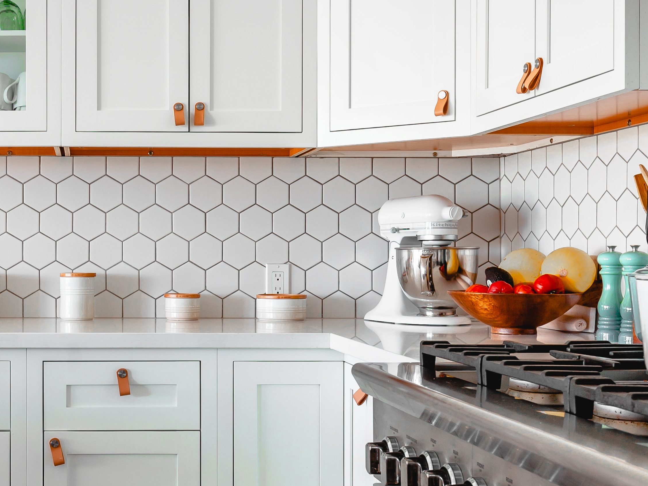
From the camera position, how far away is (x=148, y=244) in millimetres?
2687

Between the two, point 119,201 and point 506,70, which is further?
point 119,201

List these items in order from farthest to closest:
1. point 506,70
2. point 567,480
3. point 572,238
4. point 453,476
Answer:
point 572,238
point 506,70
point 453,476
point 567,480

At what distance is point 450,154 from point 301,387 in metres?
0.98

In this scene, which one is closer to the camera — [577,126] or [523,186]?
[577,126]

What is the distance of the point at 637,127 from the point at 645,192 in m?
0.31

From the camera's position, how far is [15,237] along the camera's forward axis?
8.64 ft

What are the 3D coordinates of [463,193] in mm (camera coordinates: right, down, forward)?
(432, -156, 2810)

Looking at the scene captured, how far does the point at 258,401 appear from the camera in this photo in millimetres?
2149

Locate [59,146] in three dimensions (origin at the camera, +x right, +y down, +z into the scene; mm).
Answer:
(-718, -263, 2343)

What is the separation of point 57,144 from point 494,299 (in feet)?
3.98

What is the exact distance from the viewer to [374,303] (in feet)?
9.11

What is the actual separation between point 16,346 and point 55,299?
60 centimetres

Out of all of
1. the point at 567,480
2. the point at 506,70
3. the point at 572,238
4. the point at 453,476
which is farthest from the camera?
the point at 572,238

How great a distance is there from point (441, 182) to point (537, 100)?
3.38 feet

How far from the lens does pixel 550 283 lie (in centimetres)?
197

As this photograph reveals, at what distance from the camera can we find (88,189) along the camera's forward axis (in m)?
2.66

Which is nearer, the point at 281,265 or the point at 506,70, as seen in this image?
the point at 506,70

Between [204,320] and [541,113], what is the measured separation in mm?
1268

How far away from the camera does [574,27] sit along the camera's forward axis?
1.63 metres

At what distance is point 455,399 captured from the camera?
1006mm

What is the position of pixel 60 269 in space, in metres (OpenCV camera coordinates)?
(-0.81, 0.08, 2.65)

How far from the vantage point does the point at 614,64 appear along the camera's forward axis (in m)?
1.50
